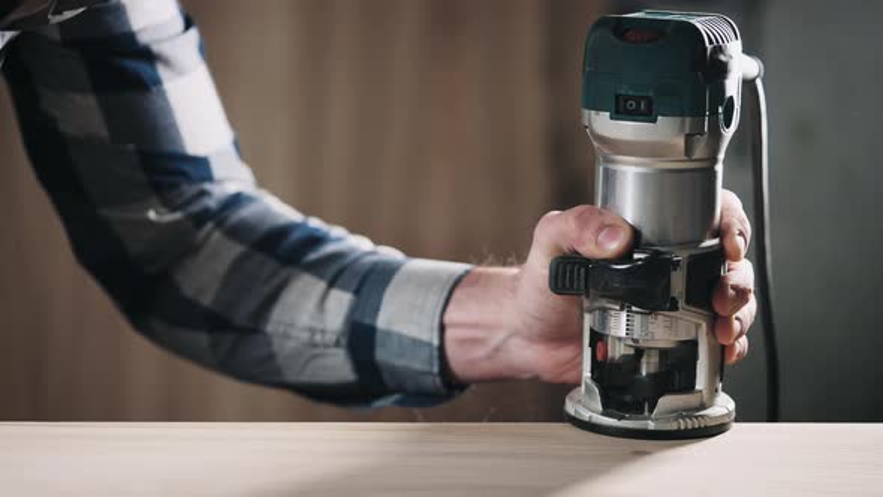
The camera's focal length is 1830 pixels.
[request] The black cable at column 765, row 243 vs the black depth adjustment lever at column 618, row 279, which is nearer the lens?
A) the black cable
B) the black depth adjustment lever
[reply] B) the black depth adjustment lever
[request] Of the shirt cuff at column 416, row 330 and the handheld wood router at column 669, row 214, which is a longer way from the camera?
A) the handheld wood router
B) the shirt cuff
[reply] B) the shirt cuff
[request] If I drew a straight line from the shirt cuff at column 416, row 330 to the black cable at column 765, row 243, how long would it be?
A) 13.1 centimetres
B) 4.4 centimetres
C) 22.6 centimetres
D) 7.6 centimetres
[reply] C) 22.6 centimetres
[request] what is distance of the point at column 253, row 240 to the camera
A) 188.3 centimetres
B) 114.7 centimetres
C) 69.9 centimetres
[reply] B) 114.7 centimetres
